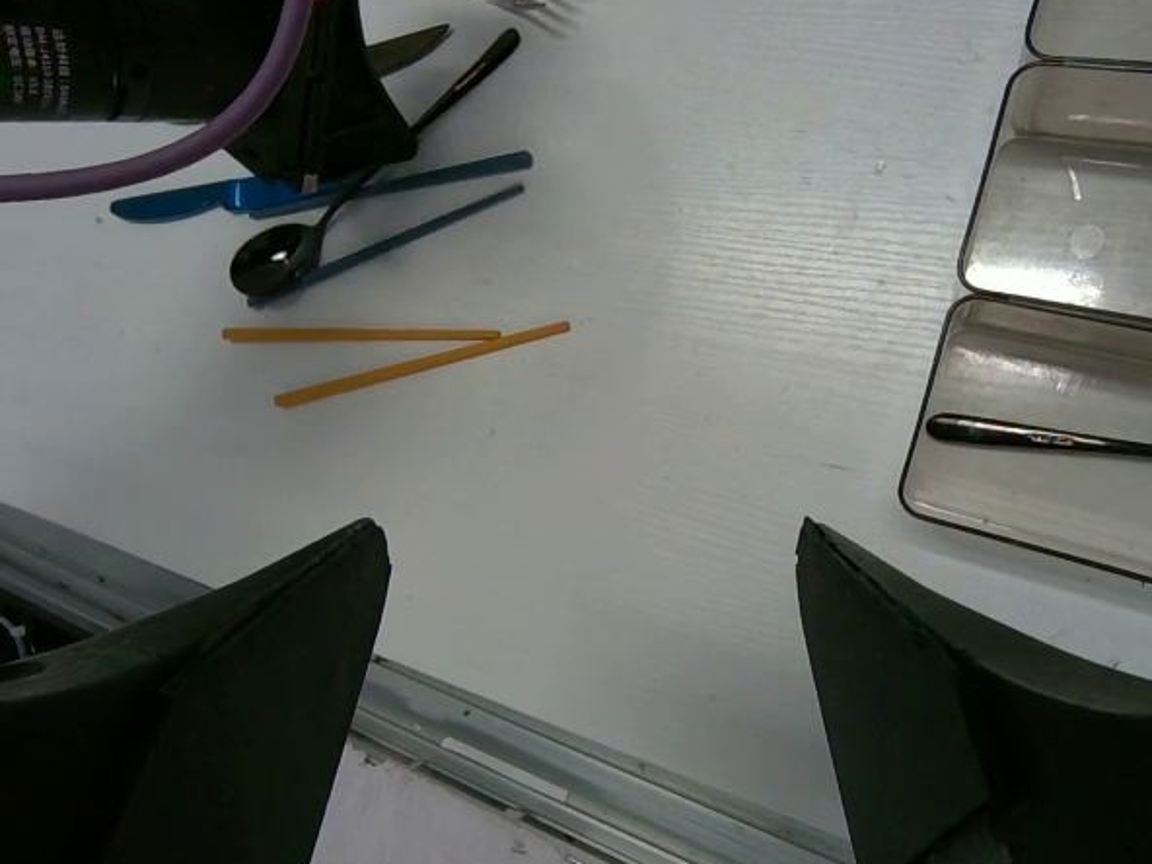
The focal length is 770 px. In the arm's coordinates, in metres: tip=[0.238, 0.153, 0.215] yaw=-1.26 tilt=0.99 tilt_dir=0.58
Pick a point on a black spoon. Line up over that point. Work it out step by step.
Black spoon: pixel (275, 261)
Where the gripper would land: (781, 512)
Offset right in the image ≈ -0.279 m
Offset up in the image ≈ 0.135 m
Image right, in the arm's axes = (cos(yaw), sin(yaw)) = (cos(-1.26), sin(-1.26)) = (0.306, -0.952)
Image up, in the arm's axes = (-sin(yaw), cos(yaw)) = (0.952, 0.306)
Move = offset right × image right + offset up × image up = -0.279 × (0.306, -0.952) + 0.135 × (0.952, 0.306) = (0.043, 0.307) m
Goal = tip + move = (0.238, 0.153) + (0.043, 0.307) = (0.281, 0.460) m
Distance to move = √(0.043² + 0.307²) = 0.310 m
Lined up already (within 0.02 m)? 0.310 ≥ 0.02, so no
